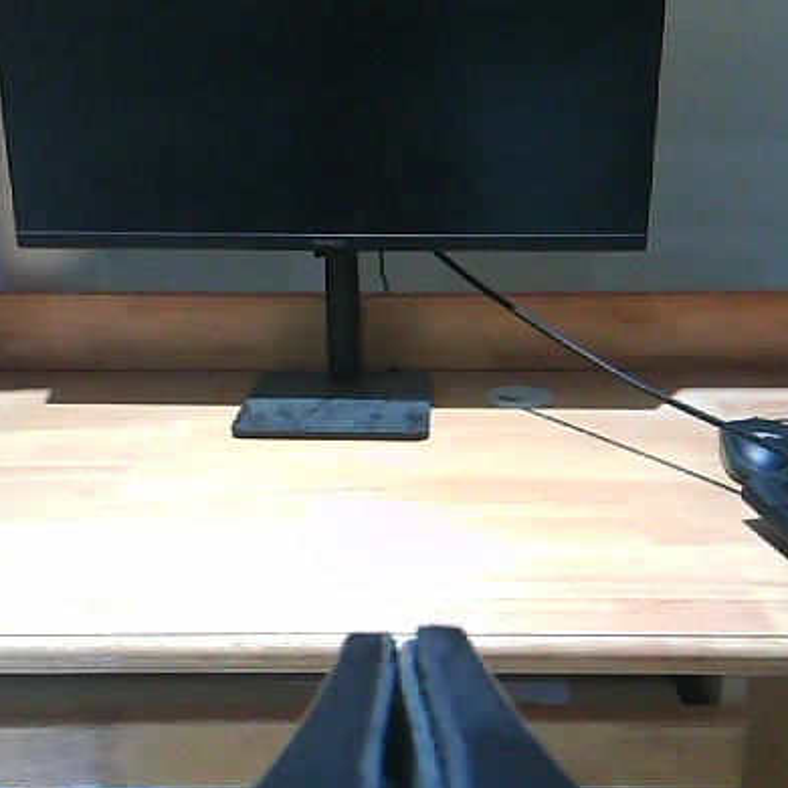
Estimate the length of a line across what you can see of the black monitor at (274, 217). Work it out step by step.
Actual span ≈ 53.0 cm
Endpoints: (15, 217), (649, 217)
Span in pixels = 649 − 15 = 634 px
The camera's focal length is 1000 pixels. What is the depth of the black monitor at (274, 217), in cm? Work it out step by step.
Distance from the camera = focal length × actual span / span in pixels = 1000 × 53.0 / 634 = 83.6 cm
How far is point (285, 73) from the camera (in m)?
0.808
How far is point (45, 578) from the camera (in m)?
0.629
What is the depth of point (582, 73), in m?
0.804
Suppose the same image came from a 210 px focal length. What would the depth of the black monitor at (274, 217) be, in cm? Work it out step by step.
Distance from the camera = focal length × actual span / span in pixels = 210 × 53.0 / 634 = 17.6 cm
